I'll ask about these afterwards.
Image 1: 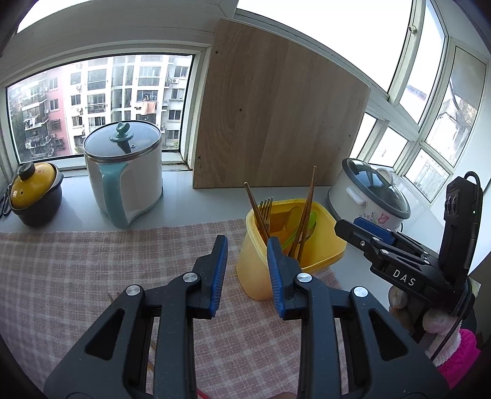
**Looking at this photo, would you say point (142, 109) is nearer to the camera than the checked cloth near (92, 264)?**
no

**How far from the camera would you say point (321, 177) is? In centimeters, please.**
62.5

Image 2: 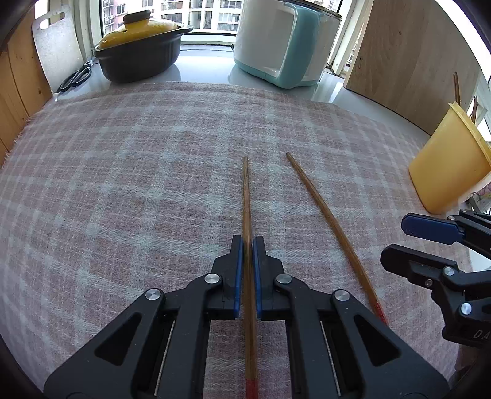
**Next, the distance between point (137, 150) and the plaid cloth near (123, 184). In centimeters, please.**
3.9

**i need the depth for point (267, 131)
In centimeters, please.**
19.1

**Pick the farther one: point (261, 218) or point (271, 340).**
point (261, 218)

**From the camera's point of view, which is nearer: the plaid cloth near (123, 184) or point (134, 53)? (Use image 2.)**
plaid cloth near (123, 184)

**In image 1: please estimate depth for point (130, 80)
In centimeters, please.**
34.3

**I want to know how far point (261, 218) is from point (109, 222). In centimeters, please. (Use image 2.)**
11.8

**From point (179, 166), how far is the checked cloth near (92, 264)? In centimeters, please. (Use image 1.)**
35.5

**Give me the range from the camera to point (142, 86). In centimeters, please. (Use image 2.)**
21.4

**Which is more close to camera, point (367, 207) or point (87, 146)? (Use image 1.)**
point (87, 146)

